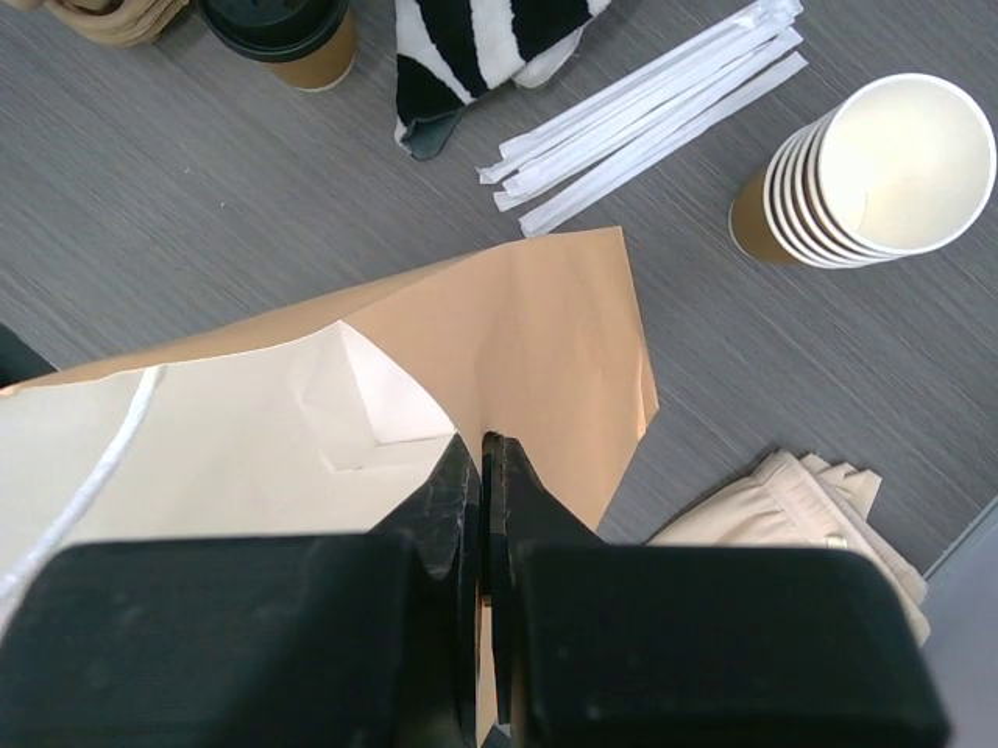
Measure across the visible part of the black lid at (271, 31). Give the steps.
Actual size ≈ 6.8 cm
Edges: (214, 31), (334, 31)
Size in the image = 334 - 214 = 120 px
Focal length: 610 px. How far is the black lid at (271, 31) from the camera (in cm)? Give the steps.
Depth = focal length × actual size / size in the image = 610 × 6.8 / 120 = 34.6 cm
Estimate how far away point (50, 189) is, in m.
0.436
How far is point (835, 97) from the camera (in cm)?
45.1
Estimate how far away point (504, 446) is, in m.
0.130
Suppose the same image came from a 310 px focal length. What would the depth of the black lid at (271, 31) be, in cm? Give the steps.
Depth = focal length × actual size / size in the image = 310 × 6.8 / 120 = 17.6 cm
